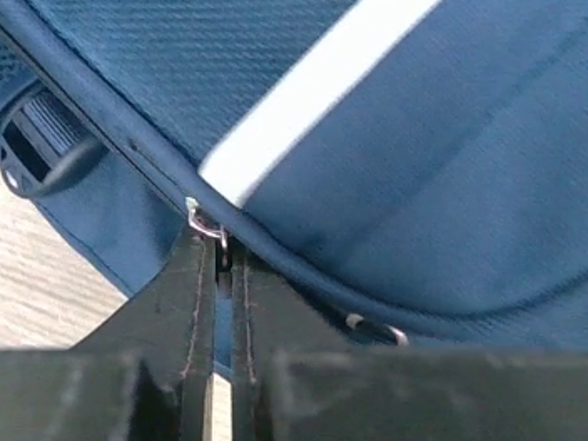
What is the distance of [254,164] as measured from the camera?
12.1 centimetres

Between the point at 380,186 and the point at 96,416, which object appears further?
the point at 380,186

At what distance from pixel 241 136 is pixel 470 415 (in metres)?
0.09

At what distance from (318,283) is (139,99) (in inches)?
1.98

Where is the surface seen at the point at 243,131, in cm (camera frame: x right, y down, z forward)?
(-1.0, -1.7, 12.2)

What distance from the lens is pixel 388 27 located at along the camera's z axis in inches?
4.84

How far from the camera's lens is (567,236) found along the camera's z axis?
136 millimetres

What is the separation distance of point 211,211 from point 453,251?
49mm

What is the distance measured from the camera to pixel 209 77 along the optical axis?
12.5cm

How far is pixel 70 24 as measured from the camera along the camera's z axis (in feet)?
0.42

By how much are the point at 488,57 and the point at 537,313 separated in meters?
0.05

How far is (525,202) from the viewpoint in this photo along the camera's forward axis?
134 millimetres

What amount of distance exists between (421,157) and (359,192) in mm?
14

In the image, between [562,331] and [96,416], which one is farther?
[562,331]

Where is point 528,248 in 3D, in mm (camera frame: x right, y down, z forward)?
(47, 5, 136)

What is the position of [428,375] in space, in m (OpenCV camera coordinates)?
(0.007, 0.008, 0.036)

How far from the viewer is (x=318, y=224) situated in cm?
12.7

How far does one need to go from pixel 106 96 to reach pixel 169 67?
0.046 feet

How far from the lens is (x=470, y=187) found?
13.2 cm

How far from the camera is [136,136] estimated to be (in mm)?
125

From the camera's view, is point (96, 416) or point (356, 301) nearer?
point (96, 416)
